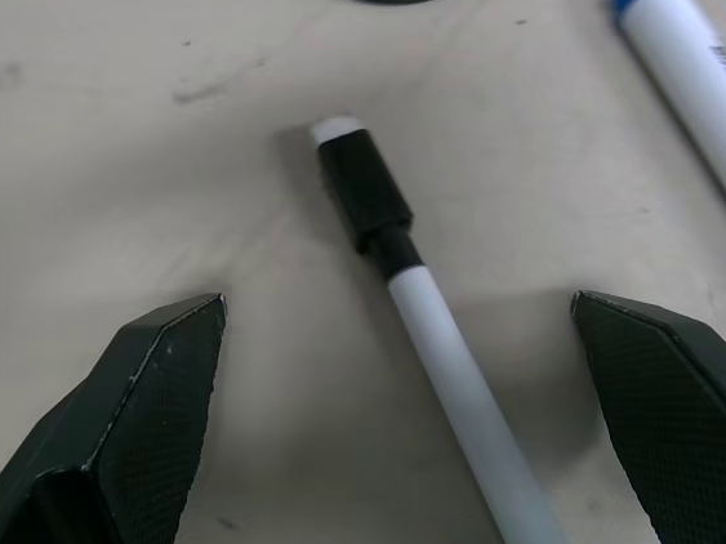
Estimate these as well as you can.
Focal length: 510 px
Between point (680, 458) and point (618, 468), the one that comes first in depth is point (680, 458).
The estimated depth of the black-capped marker at (439, 339) from the camera is 9 cm.
Point (399, 134) lies at a distance from the black-capped marker at (439, 339) of about 5 cm.
The estimated depth of point (399, 134) from the camera is 12 cm.
Point (555, 404) sits 9 cm from the camera.
Comparing point (232, 179) and point (125, 529), the more distant object is point (232, 179).
The distance between the lens and point (538, 280) is 10 cm.
The real-world distance between point (555, 404) and point (680, 458) is approximately 3 cm.
